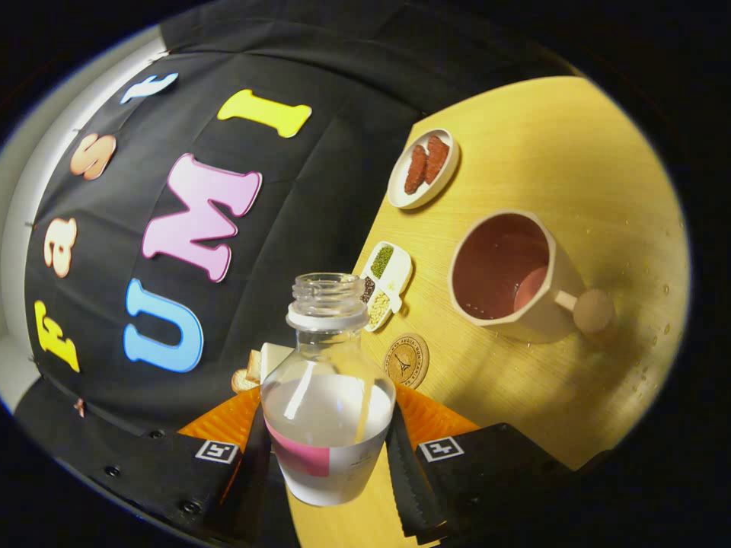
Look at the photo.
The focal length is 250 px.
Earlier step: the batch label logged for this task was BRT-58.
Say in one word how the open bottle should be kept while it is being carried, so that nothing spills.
Upright
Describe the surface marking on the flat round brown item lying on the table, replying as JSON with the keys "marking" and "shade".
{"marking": "a dark printed design with a ring around it", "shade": "darker than the background"}
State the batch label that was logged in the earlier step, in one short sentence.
The batch label logged was BRT-58.
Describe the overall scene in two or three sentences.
A gripper with black and orange fingers holds a clear, uncapped bottle above a light wooden table. On the table are a pot-like vessel with a handle, small white dishes of food and a round brown coaster. Behind it, a black cloth backdrop carries colourful cut-out letters.
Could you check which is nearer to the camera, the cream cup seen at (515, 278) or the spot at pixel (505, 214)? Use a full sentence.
The nearer to the camera, of the cream cup seen at (515, 278) and the spot at pixel (505, 214), is the spot at pixel (505, 214).
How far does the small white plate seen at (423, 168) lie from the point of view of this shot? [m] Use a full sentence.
In this image, the depth of the small white plate seen at (423, 168) is roughly 0.476 m.
